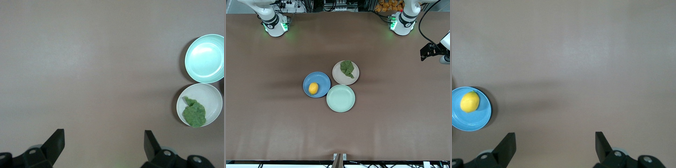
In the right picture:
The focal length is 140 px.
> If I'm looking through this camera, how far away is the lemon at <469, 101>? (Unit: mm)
537 mm.
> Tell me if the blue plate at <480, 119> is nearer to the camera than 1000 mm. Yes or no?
Yes.
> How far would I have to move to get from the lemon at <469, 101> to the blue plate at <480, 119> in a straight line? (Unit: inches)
4.2 in.
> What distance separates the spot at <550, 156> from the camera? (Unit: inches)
25.3 in.
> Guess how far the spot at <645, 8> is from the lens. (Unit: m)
0.567 m.
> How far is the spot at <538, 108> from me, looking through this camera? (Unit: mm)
610 mm.
